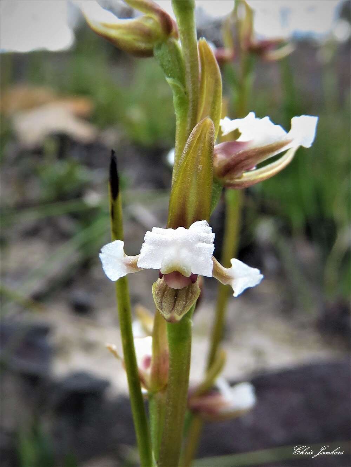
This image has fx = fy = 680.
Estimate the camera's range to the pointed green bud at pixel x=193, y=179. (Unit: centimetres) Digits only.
5.7
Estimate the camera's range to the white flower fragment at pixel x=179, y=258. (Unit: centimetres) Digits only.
5.5
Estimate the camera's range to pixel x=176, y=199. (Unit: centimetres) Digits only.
5.8
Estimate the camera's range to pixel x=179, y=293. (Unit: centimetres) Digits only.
5.7
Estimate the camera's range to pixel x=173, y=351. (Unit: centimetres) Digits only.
6.0
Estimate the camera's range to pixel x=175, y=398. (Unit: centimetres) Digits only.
6.2
